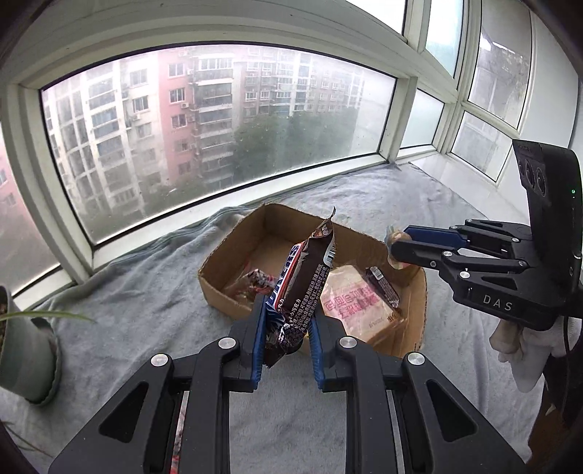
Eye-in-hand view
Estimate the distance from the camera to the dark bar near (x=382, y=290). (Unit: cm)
It's roughly 26.7 cm from the lens.
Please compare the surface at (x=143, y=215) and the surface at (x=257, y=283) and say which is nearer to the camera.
Pretty sure it's the surface at (x=257, y=283).
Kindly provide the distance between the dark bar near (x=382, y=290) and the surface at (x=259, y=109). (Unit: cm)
Roughly 35.4 cm.
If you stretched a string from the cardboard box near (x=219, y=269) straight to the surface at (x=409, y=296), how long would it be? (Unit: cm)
My estimate is 26.4 cm.
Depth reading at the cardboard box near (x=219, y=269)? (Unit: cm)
Close to 26.9 cm.
